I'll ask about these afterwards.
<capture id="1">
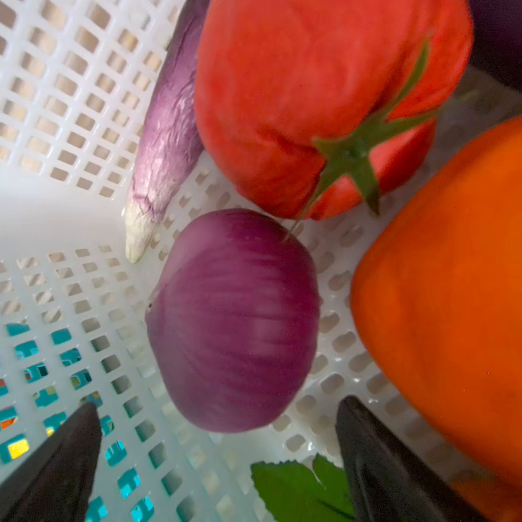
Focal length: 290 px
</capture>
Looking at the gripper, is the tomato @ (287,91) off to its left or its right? Horizontally, the tomato @ (287,91) is offset from the gripper to the right.
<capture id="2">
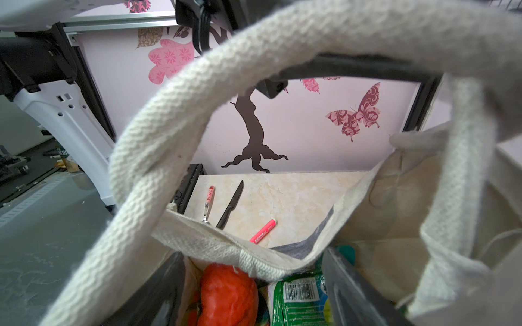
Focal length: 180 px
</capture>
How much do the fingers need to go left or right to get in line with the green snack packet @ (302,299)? The sideways correction needed to align the end effector with the green snack packet @ (302,299) is 2.1 in right.
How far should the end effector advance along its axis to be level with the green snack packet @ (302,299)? The approach-axis offset between the TCP and the green snack packet @ (302,299) is 1.9 in.
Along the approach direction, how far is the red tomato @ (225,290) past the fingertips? To be level with the red tomato @ (225,290), the gripper must still advance 2.2 in.
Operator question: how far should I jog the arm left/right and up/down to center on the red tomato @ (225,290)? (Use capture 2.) For the TCP to aim directly at the red tomato @ (225,290), the required in-plane correction is 1.1 in left and 5.1 in down.
